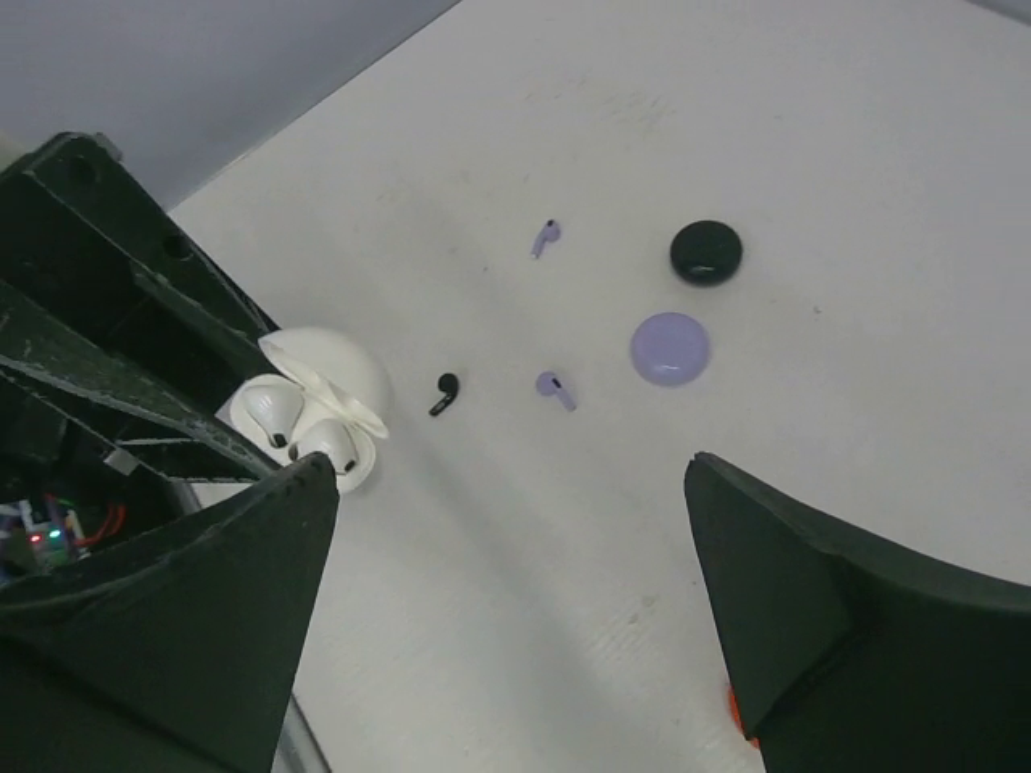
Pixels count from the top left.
The round purple disc less wide than 8 cm?
=> yes
Roughly how far is the purple earbud seen at (550, 385) from the white earbud seen at (274, 406) in the actual scene?
=> 26 cm
